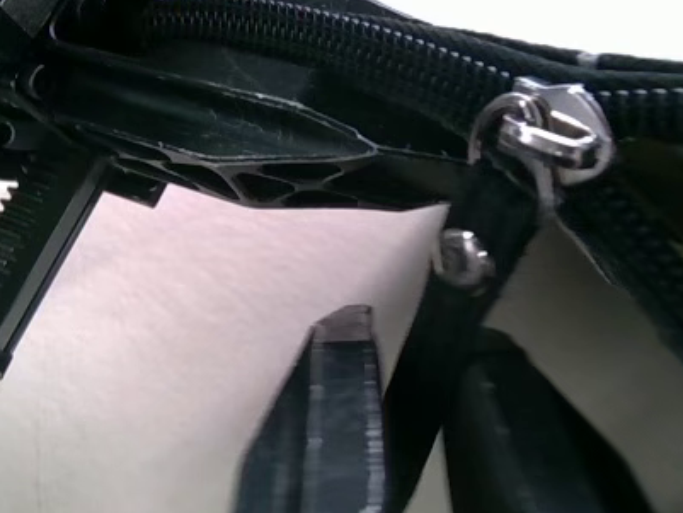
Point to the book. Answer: Book not found
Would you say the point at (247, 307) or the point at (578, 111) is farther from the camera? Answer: The point at (247, 307)
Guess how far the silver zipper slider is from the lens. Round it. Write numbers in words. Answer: Six centimetres
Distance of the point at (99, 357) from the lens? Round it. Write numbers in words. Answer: Seventeen centimetres
